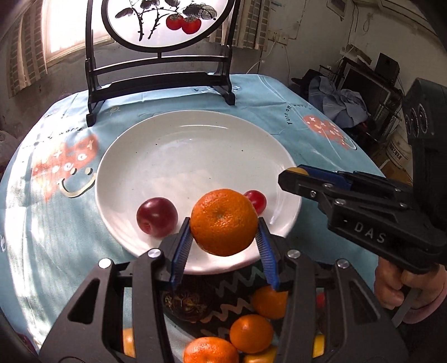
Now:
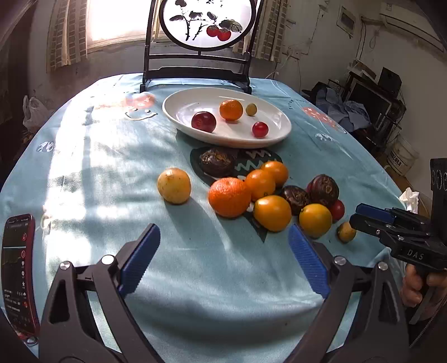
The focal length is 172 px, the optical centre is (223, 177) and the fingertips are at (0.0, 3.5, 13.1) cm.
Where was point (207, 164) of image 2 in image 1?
[173, 313]
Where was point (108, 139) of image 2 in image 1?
[47, 241]
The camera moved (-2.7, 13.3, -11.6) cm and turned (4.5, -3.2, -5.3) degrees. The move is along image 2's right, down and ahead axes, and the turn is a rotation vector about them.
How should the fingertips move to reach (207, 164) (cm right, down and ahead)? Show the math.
Same point in image 1: (173, 313)
Lens distortion: too large to triangulate
Estimated depth ≈ 21.7 cm
Right of the camera = (x - centre x) × depth / focal length = (207 - 223) × 21.7 / 172 = -2.0 cm
Down from the camera = (y - centre y) × depth / focal length = (164 - 177) × 21.7 / 172 = -1.6 cm
Offset = (right, down, depth) - fingertips = (-2.0, -1.6, 21.7) - (0.0, 3.5, 13.1) = (-2.0, -5.1, 8.6) cm
Is that point where the fingertips would close? no
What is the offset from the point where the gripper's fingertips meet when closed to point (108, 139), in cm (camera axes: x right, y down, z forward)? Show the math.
Same point in image 1: (47, 241)
Lens distortion: too large to triangulate
Estimated depth ≈ 23.8 cm
Right of the camera ≈ -19.3 cm
Down from the camera ≈ -6.4 cm
Offset = (right, down, depth) - fingertips = (-19.3, -6.4, 23.8) - (0.0, 3.5, 13.1) = (-19.3, -9.9, 10.7) cm
Is that point where the fingertips would close? no
